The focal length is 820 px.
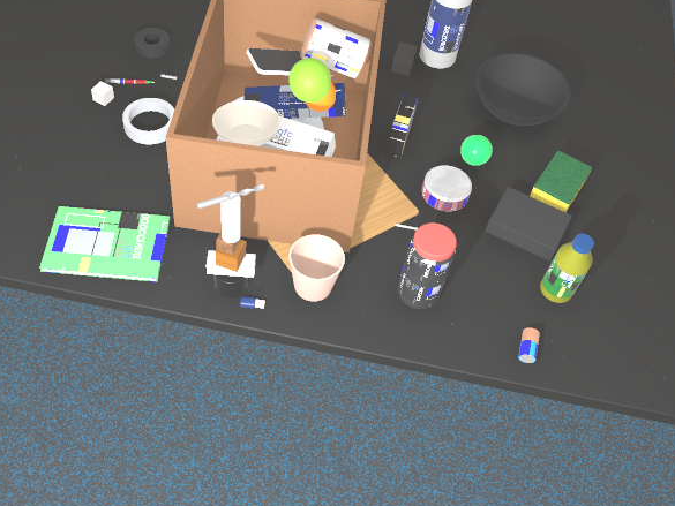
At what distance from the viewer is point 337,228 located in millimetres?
1335

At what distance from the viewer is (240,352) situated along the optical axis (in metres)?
1.947

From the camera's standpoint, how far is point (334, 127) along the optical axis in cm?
154.8

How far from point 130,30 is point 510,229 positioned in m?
0.870

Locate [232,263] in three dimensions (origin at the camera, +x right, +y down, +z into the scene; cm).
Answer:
(-16.0, 1.6, 124.0)

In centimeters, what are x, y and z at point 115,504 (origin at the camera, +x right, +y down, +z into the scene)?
(-46.7, 52.9, 171.0)

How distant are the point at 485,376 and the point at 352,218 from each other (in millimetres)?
321

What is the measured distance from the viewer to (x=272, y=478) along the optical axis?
1777mm

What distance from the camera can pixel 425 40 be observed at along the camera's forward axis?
1650mm

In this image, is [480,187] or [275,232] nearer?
[275,232]

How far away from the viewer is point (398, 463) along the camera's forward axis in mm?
1827

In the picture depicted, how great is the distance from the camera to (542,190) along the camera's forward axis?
1460mm

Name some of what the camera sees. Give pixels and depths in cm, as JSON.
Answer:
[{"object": "bottle", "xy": [568, 269], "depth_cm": 129.5}, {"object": "ball", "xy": [475, 150], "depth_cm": 148.6}, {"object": "jar", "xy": [427, 265], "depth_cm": 122.9}, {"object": "bowl", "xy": [522, 89], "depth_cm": 165.2}]

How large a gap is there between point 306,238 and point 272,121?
0.220m

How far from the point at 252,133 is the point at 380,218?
0.881ft

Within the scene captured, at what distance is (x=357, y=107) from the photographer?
5.198 feet
